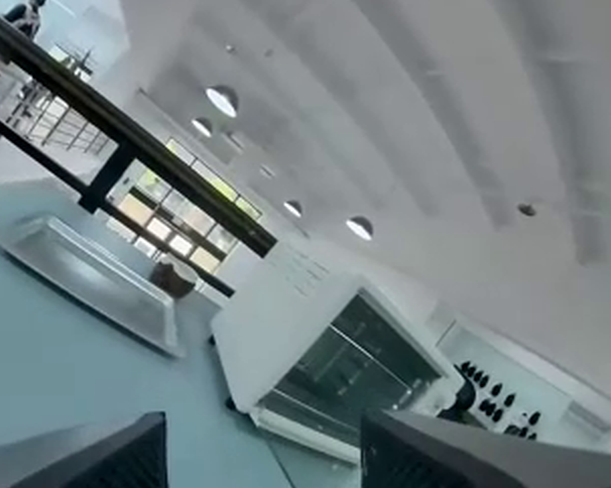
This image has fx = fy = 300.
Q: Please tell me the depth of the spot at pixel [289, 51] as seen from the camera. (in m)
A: 3.924 metres.
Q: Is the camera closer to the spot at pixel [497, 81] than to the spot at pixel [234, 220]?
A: No.
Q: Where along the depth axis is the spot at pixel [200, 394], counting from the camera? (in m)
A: 0.374 metres.
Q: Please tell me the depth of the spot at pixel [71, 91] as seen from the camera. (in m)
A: 0.623 metres.
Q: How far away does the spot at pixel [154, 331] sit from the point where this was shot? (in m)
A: 0.414 metres.
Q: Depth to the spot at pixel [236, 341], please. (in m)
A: 0.468 metres.
